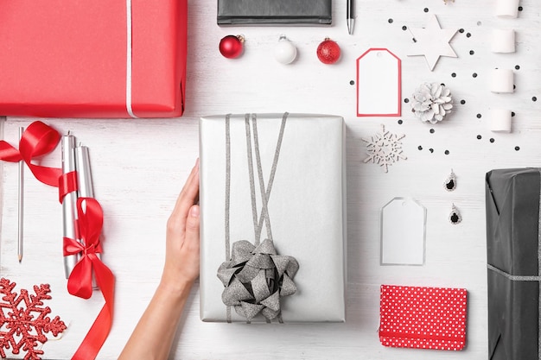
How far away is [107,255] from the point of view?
3.75ft

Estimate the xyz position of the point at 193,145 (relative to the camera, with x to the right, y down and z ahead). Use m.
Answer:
(-0.15, -0.07, 1.13)

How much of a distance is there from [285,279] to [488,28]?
0.62 metres

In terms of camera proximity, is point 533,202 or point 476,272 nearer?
point 533,202

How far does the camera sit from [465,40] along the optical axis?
1.10 metres

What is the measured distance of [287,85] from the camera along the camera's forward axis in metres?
1.12

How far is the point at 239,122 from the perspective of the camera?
987 mm

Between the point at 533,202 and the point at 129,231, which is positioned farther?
the point at 129,231

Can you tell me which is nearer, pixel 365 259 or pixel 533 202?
pixel 533 202

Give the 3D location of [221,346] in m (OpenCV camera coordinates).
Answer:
(-0.10, 0.33, 1.13)

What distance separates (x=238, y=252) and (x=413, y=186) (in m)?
0.38

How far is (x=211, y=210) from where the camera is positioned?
0.99m

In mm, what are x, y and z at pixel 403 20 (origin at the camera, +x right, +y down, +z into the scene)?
(257, -309, 1102)

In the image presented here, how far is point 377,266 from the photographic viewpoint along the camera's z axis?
111 cm

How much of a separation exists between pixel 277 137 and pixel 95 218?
1.30 feet

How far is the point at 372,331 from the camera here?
1115 millimetres

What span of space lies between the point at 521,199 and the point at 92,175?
0.79 metres

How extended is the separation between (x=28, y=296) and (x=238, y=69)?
2.03 ft

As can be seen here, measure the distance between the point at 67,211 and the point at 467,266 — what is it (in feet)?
2.58

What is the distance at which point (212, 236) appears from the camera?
3.25 feet

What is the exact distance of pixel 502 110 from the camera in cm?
108
